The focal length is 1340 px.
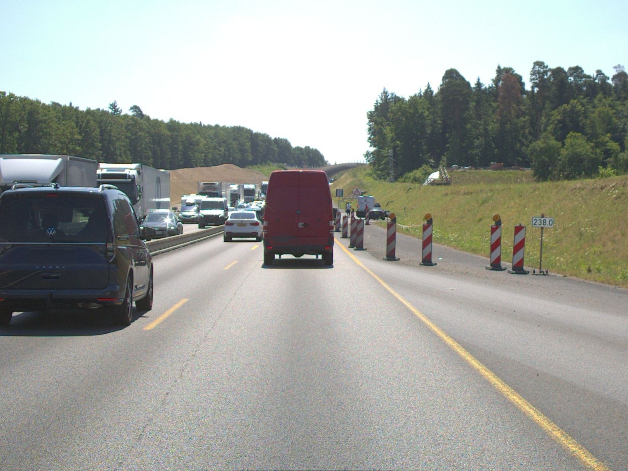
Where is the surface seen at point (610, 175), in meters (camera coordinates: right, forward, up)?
(13.91, 62.94, 2.78)

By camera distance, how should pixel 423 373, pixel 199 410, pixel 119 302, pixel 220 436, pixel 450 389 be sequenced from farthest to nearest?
1. pixel 119 302
2. pixel 423 373
3. pixel 450 389
4. pixel 199 410
5. pixel 220 436

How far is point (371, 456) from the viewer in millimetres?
8365

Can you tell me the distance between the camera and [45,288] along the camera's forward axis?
52.2 ft

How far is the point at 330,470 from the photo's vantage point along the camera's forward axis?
25.8 ft

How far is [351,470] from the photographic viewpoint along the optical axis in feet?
26.2

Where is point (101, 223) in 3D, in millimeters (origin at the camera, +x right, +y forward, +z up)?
(-2516, 15956, 142)

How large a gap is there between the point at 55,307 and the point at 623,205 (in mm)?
39152

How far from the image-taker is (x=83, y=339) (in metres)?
15.6

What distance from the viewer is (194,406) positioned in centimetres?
1049

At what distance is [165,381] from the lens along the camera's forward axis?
1201 cm

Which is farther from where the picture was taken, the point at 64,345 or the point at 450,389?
the point at 64,345

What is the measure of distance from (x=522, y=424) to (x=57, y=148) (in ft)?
139

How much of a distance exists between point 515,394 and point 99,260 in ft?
21.1

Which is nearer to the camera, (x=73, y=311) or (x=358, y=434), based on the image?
(x=358, y=434)

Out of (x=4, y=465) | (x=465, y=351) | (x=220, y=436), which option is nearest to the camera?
(x=4, y=465)

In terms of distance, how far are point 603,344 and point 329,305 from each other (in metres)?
6.27

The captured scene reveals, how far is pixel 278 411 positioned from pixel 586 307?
1205 centimetres

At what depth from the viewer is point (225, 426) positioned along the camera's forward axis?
31.2ft

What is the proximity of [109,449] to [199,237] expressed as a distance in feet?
165

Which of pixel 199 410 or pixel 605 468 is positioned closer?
pixel 605 468

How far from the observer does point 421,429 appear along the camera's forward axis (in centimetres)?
948

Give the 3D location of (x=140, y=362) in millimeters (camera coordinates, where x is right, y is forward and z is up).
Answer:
(-1719, 13360, -1252)
